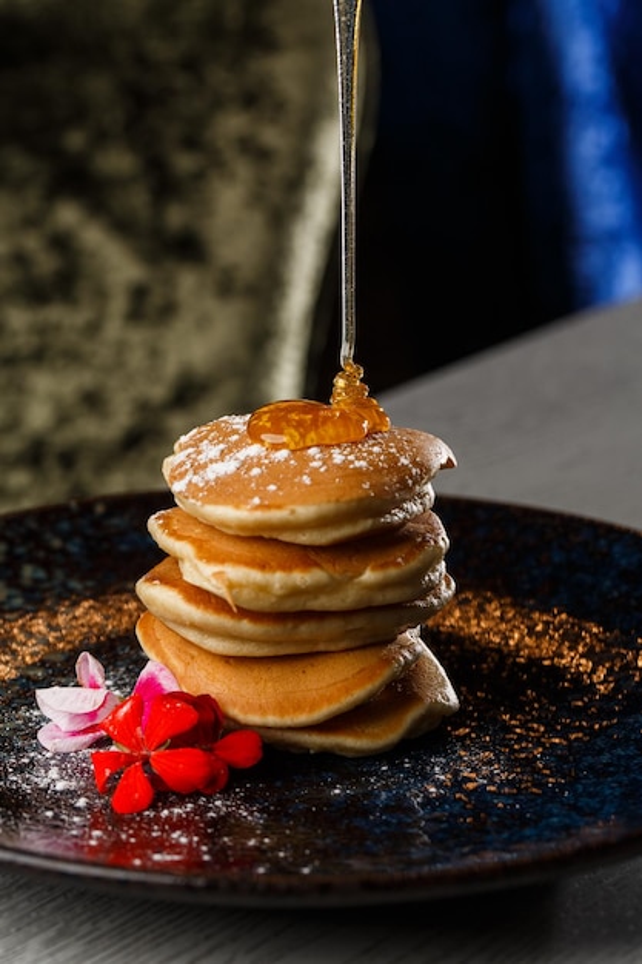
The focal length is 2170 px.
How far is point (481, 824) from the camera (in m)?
0.526
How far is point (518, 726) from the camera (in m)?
0.592
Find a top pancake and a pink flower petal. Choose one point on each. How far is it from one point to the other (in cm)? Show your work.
Top pancake: at (302, 481), depth: about 56.8 cm
Pink flower petal: at (74, 706), depth: about 58.6 cm
Difference across the image: about 8.6 cm
Depth difference = 58.6 - 56.8 = 1.8 cm
Straight-line distance = sqrt(difference across the image^2 + depth difference^2) = sqrt(8.6^2 + 1.8^2) = 8.8 cm
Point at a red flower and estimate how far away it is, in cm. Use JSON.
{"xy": [168, 749], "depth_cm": 56.0}
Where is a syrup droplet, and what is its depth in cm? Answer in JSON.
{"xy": [321, 416], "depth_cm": 59.0}
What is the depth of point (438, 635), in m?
0.664
